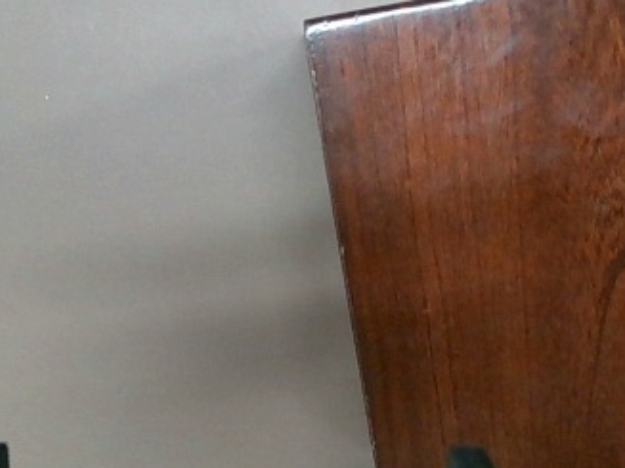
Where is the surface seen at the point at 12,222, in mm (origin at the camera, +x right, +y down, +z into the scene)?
(-236, -9, 571)

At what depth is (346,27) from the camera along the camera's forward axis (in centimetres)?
34.3

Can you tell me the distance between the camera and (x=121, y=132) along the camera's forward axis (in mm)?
557

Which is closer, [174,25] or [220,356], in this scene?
[174,25]

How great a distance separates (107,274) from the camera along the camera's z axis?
58.3cm

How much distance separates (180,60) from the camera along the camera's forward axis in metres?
0.546

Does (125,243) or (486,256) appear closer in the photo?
(486,256)

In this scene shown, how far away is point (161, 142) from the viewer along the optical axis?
56.0cm

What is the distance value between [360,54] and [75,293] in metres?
0.346

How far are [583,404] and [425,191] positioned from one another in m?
0.138

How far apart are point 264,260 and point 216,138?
0.103 metres

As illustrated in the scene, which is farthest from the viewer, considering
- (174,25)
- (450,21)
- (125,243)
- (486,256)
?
(125,243)

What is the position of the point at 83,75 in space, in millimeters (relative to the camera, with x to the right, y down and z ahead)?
(-174, -120, 547)

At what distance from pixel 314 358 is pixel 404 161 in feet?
0.924

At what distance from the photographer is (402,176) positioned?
1.182 ft

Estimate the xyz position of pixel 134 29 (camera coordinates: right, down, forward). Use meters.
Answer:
(-0.133, -0.153, 0.540)

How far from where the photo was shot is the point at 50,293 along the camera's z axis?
585 millimetres

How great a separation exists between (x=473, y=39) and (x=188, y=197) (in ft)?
0.951

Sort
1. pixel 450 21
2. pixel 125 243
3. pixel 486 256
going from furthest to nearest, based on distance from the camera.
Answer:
pixel 125 243 > pixel 486 256 > pixel 450 21

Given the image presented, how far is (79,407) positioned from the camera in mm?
608

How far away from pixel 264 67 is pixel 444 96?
0.749 ft

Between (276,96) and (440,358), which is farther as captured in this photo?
(276,96)

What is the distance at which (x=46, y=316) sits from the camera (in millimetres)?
589
